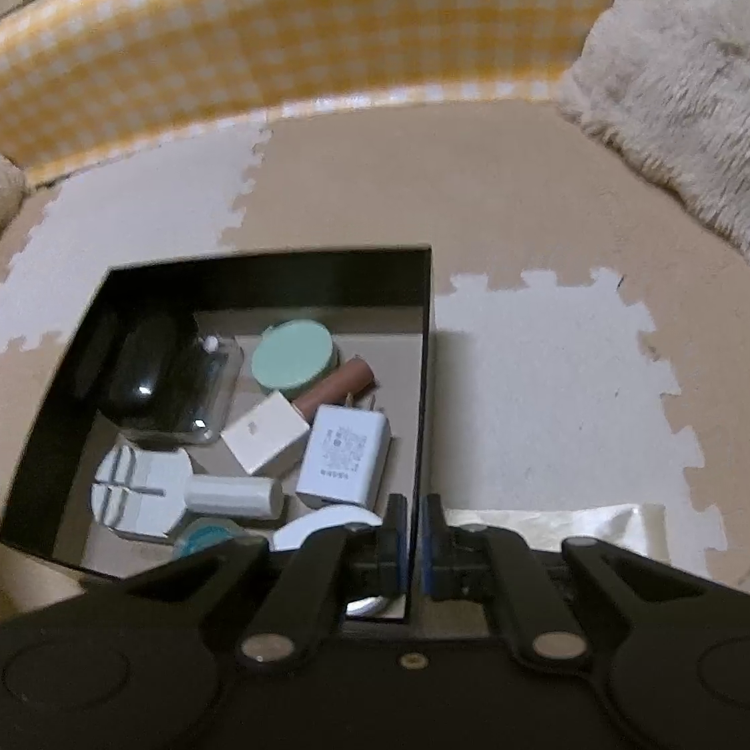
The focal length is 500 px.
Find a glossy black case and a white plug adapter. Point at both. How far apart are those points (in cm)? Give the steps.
Glossy black case: at (147, 373), depth ≈ 23.3 cm
White plug adapter: at (344, 450), depth ≈ 22.6 cm
Difference across the image ≈ 11.4 cm
Depth difference = 23.3 − 22.6 = 0.7 cm
Total distance = √(difference across the image² + depth difference²) = √(11.4² + 0.7²) = 11.4 cm
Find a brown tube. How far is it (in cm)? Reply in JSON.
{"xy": [337, 386], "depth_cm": 25.5}
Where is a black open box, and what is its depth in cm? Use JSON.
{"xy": [274, 273], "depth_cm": 25.7}
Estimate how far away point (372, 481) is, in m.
0.223
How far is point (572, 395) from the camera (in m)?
0.266
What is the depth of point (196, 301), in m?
0.275
